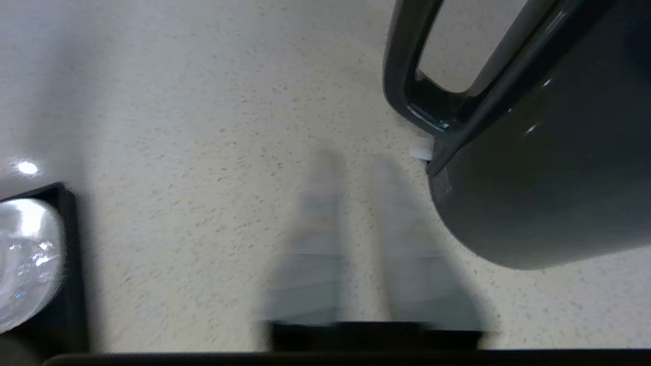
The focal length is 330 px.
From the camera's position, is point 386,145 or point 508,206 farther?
point 386,145

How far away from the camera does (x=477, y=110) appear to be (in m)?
0.156

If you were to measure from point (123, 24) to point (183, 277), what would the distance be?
0.257 meters

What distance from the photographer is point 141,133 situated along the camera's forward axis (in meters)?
0.274

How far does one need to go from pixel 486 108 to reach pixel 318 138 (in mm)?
147

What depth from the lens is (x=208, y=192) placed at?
0.255 m

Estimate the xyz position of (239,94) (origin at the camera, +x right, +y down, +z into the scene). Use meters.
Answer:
(-0.077, -0.079, 0.287)

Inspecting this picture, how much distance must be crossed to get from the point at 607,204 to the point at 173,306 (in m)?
0.253

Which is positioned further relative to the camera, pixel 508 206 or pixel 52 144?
pixel 52 144

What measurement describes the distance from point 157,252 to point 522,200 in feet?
0.789

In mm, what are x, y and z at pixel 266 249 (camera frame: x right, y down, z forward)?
(-45, 48, 240)

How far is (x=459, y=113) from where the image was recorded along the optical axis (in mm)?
167

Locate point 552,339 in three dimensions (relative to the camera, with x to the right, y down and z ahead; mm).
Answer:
(152, 105, 217)

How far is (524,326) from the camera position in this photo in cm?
22.1

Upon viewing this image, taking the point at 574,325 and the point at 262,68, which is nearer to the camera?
the point at 574,325

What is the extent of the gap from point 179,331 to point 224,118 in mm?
167

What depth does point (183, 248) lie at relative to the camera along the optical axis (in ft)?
0.788

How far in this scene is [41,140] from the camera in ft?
0.894

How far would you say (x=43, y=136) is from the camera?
0.274 metres

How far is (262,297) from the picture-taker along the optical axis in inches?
9.03

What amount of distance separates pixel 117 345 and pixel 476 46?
377mm
